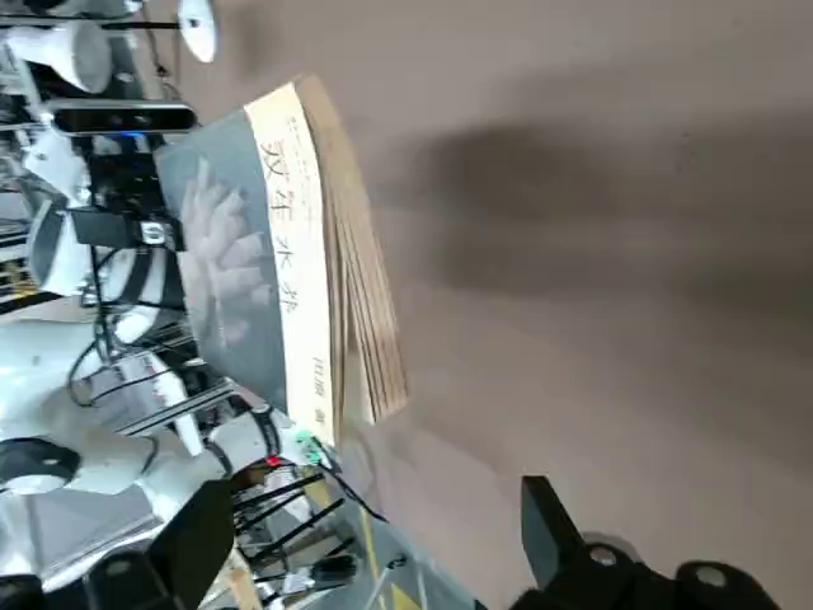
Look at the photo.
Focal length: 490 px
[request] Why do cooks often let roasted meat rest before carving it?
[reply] Resting helps the meat hold on to its juices when it is cut.
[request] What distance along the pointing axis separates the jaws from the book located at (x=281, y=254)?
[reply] Roughly 13.1 centimetres
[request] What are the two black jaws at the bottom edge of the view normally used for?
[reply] They are normally used for gripping and holding objects.
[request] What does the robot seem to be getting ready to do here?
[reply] It seems to be getting ready to handle the item with the grey and cream cover.
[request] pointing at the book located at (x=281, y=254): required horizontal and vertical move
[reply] Left 6.4 centimetres, then up 7.0 centimetres
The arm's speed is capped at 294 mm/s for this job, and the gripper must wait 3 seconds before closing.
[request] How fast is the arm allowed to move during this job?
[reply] The arm may move at up to 294 mm/s.
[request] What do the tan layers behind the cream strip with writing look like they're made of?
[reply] They look like they are made of paper or card.
